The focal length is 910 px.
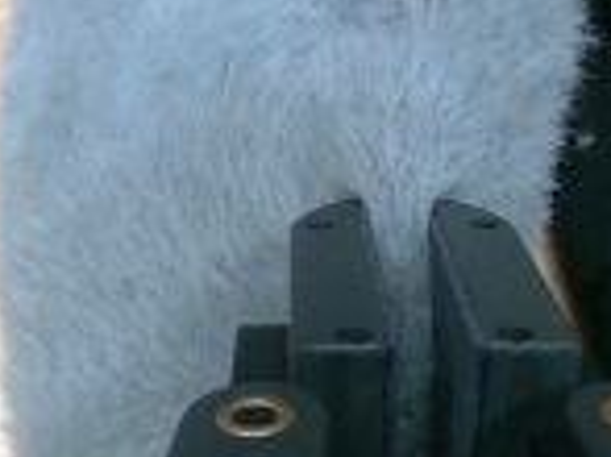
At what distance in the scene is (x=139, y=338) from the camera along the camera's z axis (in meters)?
0.137

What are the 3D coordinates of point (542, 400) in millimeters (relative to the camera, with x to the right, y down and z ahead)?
(22, 16, 81)

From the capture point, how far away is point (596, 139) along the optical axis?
169 mm

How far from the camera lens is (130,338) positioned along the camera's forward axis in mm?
137

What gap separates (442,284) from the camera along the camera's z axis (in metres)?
0.100

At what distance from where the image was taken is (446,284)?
0.320 feet

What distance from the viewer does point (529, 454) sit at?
0.081 m

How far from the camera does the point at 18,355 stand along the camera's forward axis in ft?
0.484

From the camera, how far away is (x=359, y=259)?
10.1cm

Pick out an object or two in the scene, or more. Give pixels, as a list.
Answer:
- mitten (222,64)

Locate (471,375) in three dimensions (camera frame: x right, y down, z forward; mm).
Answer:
(15, 14, 82)
